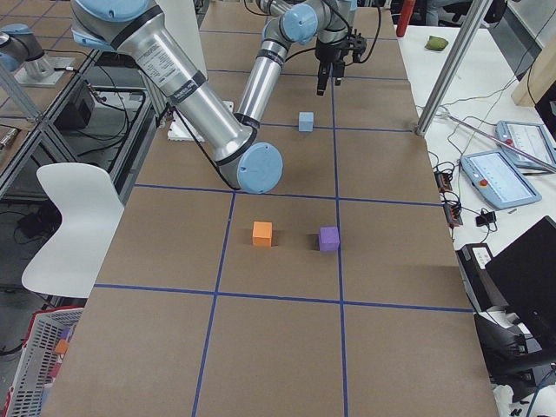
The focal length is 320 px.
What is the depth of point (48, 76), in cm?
169.3
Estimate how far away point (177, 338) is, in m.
0.941
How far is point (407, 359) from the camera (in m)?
0.910
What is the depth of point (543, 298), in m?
0.835
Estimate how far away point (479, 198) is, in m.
1.358
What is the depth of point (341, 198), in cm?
123.3
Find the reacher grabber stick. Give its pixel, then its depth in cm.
(443, 111), 168.0 cm
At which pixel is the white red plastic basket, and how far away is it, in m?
(49, 333), 1.662 m
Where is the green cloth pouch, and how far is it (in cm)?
(434, 43), 201.8 cm
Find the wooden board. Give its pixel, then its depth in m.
(539, 78), 1.597 m
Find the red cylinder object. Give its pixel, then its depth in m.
(407, 12), 2.008 m
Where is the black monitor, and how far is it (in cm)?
(524, 273), 86.9 cm
